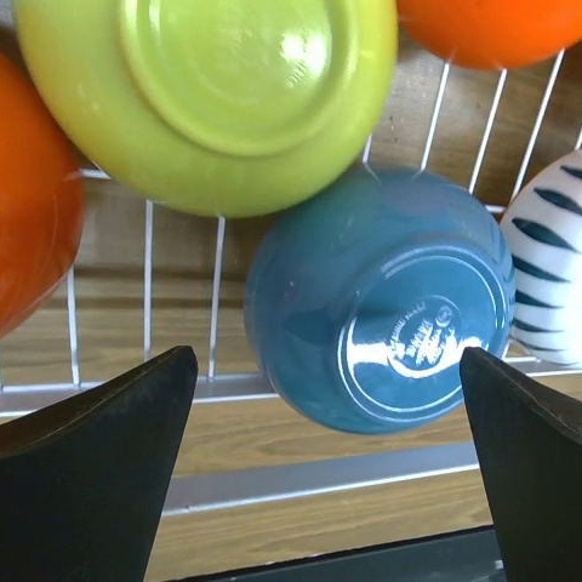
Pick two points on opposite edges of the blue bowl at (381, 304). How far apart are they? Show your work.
True size: about 10.7 cm
Edge pixels: (266, 378), (498, 224)
Size in the image = sqrt((498 - 266)^2 + (378 - 224)^2) = 278 px
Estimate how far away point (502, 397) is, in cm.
11.0
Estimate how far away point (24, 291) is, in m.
0.139
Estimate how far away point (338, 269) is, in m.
0.157
